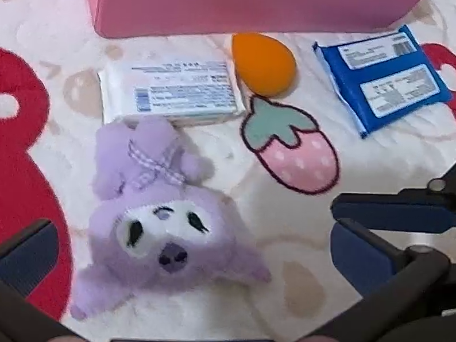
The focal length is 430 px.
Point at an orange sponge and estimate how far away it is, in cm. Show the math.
Location: (264, 63)
Edges: (235, 65), (296, 65)
Size in the image = 296 − 235 = 61 px
Physical size ≈ 4.3 cm
Depth = focal length × physical size / size in the image = 430 × 4.3 / 61 = 30.3 cm
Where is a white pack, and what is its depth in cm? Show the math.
Location: (184, 91)
Edges: (100, 91), (239, 91)
Size in the image = 239 − 100 = 139 px
Physical size ≈ 8.9 cm
Depth = focal length × physical size / size in the image = 430 × 8.9 / 139 = 27.5 cm
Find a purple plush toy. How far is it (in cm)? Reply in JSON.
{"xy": [162, 234], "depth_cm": 20.3}
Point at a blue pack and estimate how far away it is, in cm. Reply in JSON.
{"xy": [385, 76], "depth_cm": 33.0}
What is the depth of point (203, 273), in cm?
20.9
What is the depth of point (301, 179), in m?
0.279
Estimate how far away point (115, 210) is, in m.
0.210
